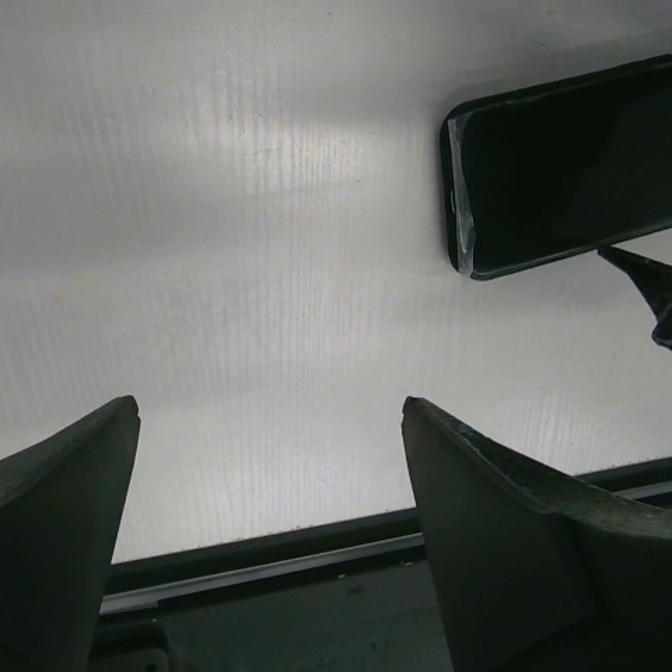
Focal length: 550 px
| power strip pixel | not in frame |
